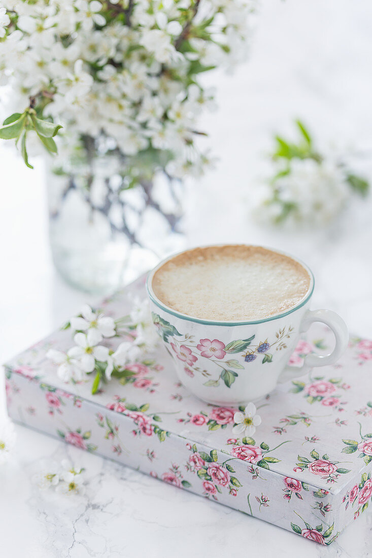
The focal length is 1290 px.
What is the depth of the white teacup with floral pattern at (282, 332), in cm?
70.2
